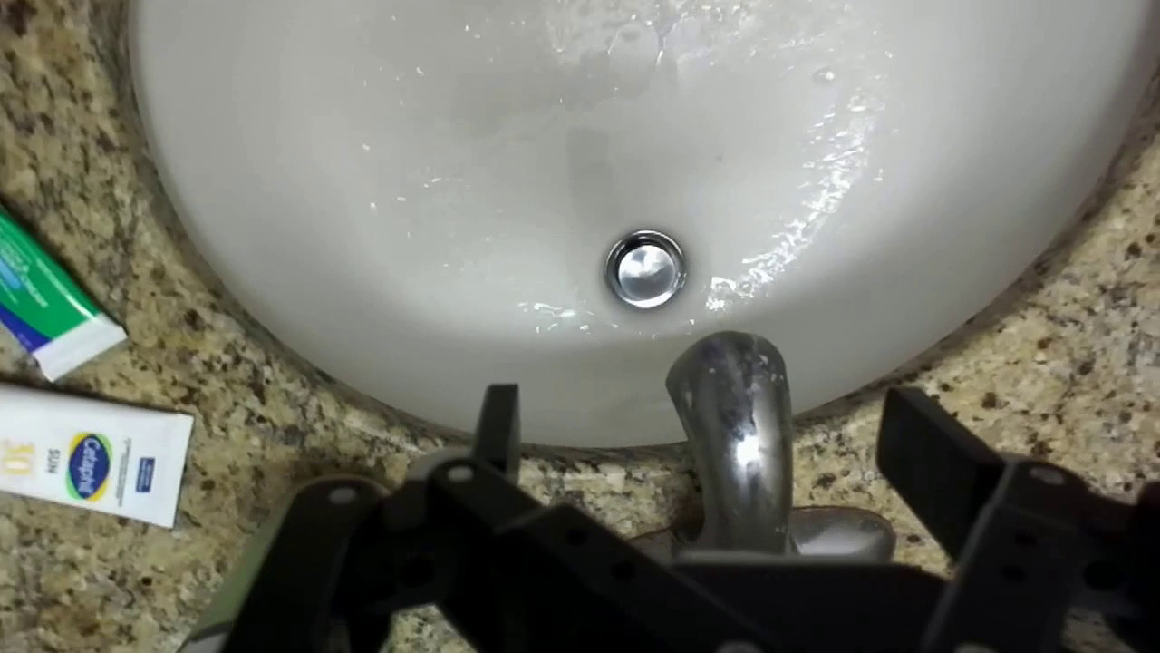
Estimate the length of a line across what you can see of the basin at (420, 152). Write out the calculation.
Physical size ≈ 37.2 cm
Edges: (184, 223), (1068, 223)
Apparent size = 1068 − 184 = 884 px
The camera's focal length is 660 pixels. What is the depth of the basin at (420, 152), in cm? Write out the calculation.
Distance = focal length × physical size / apparent size = 660 × 37.2 / 884 = 27.8 cm
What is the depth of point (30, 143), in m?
0.257
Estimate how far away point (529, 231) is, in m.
0.282
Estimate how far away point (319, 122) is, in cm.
26.4
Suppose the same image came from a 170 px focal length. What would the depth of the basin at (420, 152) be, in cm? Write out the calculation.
Distance = focal length × physical size / apparent size = 170 × 37.2 / 884 = 7.2 cm
